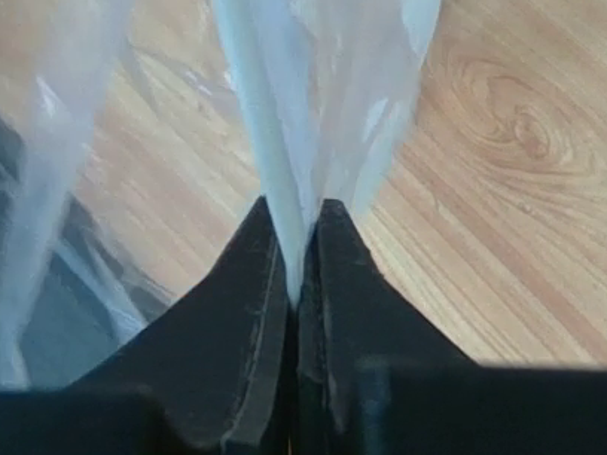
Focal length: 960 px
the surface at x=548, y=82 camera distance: 30.9 centimetres
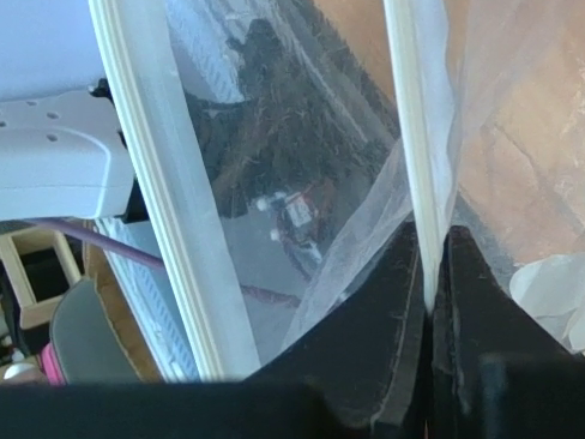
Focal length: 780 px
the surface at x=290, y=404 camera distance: 3.9 centimetres
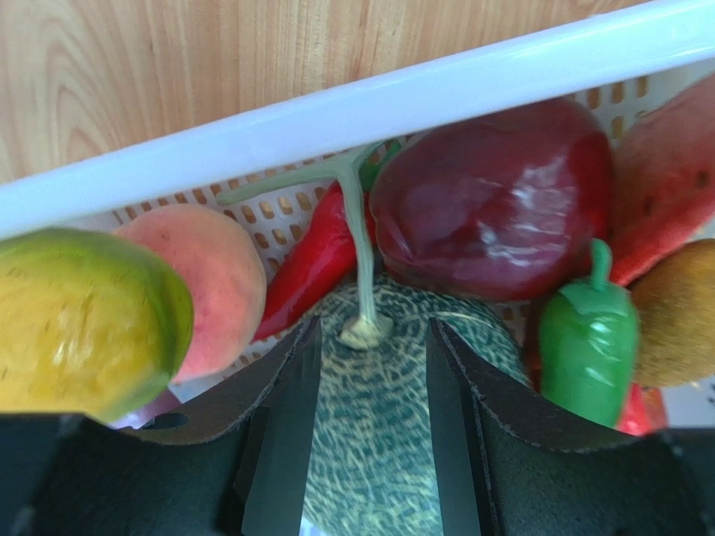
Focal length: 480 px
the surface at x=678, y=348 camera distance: 17.2 centimetres
